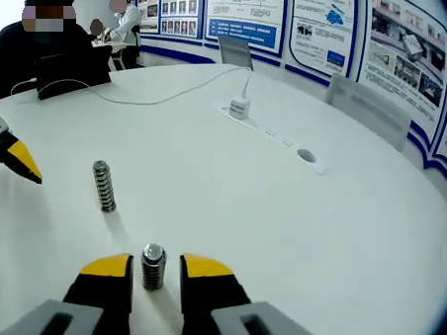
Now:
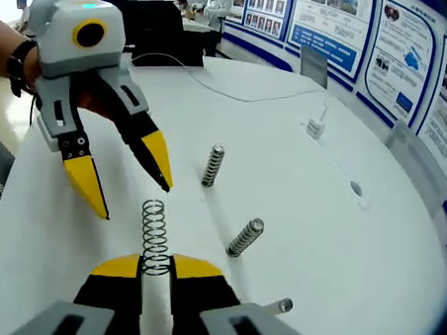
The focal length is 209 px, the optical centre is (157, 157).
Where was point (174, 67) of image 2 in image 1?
[80, 90]
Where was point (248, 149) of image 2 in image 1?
[159, 154]
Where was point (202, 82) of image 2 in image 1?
[107, 98]
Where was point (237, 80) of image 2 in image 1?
[147, 85]
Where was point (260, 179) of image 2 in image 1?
[177, 184]
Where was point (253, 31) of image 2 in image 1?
[170, 36]
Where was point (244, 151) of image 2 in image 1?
[154, 157]
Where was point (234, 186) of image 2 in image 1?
[143, 202]
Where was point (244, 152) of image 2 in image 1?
[154, 159]
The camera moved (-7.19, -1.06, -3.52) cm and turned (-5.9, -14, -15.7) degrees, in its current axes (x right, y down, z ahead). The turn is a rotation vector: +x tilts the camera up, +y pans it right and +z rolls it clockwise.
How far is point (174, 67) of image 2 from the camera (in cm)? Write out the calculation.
Match in image 1: (80, 90)
Lens distortion: too large to triangulate
Estimated depth: about 59.0 cm
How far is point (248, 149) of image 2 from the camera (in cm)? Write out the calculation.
Match in image 1: (159, 154)
Lens distortion: too large to triangulate
Estimated depth: about 31.9 cm
